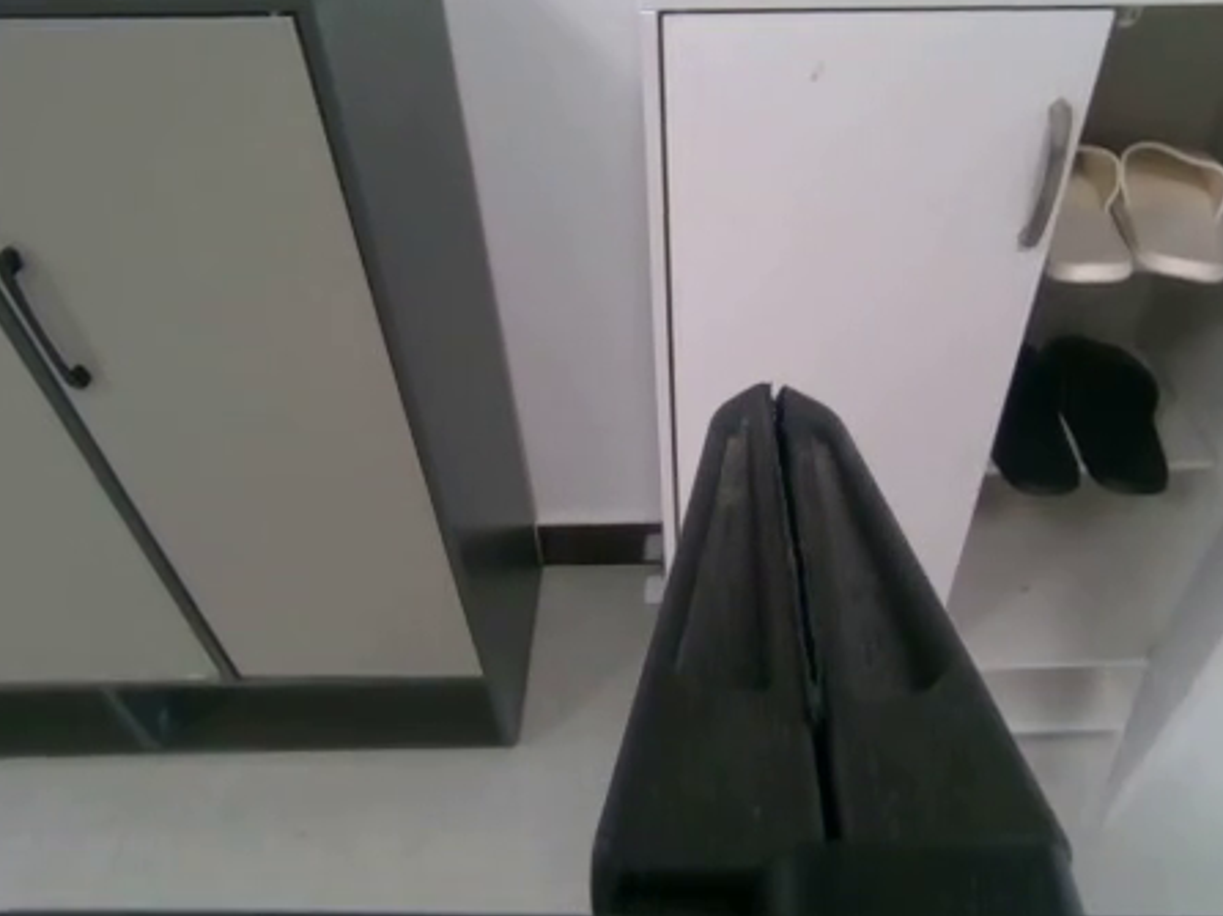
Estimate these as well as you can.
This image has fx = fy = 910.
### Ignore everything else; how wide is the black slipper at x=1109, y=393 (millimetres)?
83 millimeters

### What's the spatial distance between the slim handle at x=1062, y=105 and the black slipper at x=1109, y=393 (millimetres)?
384 millimeters

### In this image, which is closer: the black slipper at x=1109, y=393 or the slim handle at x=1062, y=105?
the slim handle

